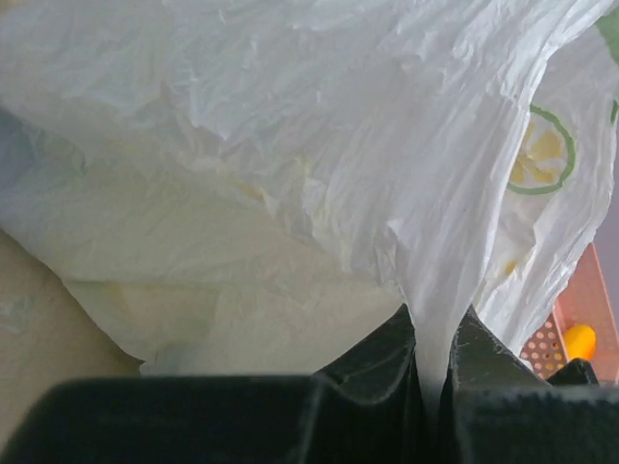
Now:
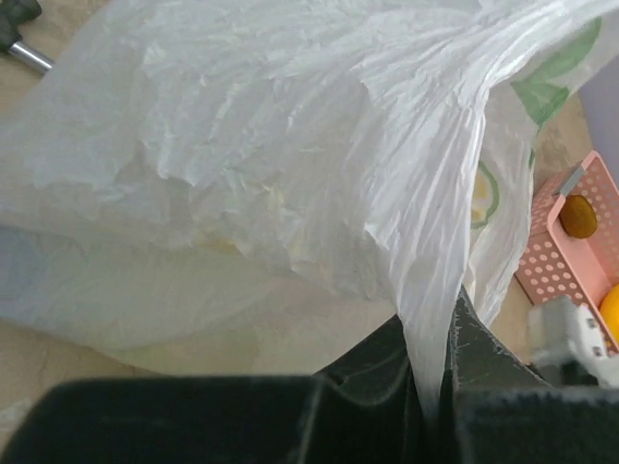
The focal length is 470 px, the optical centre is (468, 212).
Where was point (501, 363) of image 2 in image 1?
on the gripper
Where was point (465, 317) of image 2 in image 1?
on the gripper
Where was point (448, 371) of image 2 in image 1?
on the gripper
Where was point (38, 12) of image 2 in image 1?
out of view
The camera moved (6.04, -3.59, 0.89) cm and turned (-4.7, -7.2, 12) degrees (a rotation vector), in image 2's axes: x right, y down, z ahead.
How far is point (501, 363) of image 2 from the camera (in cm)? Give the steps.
In image 1: it moves with the camera, so can't triangulate
Depth by eye ≈ 8.5 cm
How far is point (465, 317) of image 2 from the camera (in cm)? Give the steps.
In image 1: it moves with the camera, so can't triangulate
Depth by eye ≈ 11.0 cm
